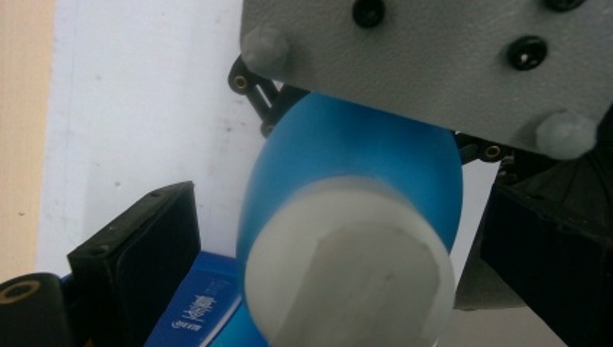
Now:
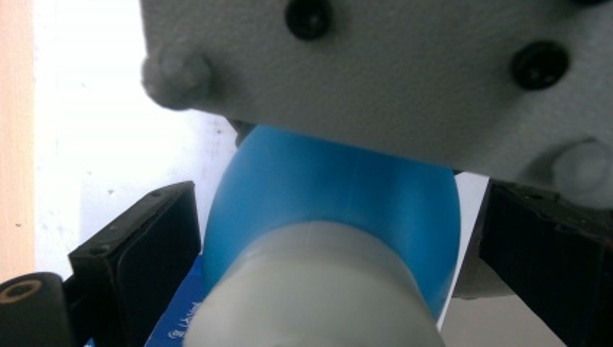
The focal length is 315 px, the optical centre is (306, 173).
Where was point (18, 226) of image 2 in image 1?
[21, 215]
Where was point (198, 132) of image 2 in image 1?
[209, 129]
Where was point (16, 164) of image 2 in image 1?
[25, 152]
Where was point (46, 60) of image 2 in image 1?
[64, 51]
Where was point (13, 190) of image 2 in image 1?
[20, 178]
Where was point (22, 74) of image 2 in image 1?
[38, 64]
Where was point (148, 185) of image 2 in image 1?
[155, 179]
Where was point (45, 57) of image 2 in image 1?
[63, 48]
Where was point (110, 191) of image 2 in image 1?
[117, 184]
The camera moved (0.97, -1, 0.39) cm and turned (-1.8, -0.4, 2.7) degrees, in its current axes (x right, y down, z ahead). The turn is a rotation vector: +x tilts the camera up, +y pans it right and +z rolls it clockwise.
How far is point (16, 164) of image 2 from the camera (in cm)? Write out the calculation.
Same point in image 1: (25, 152)
Lens distortion: small
Without the rotation = (25, 152) rotated by (1.8, 0.4, -2.7) degrees = (27, 155)
Parallax in x = 27 - 16 = 11 px
Pixels from centre = 27 - 306 = -279 px
Depth = (focal length * move right - pixels from centre * move ahead) / parallax = (315 * 0.97 - (-279) * 0.39) / 11 = (305.55 - (-108.81)) / 11 = 414.36 / 11 = 37.7 cm
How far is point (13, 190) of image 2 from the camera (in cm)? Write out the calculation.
Same point in image 1: (20, 178)
Lens distortion: small
Without the rotation = (20, 178) rotated by (1.8, 0.4, -2.7) degrees = (24, 181)
Parallax in x = 24 - 13 = 11 px
Pixels from centre = 24 - 306 = -282 px
Depth = (focal length * move right - pixels from centre * move ahead) / parallax = (315 * 0.97 - (-282) * 0.39) / 11 = (305.55 - (-109.98)) / 11 = 415.53 / 11 = 37.8 cm
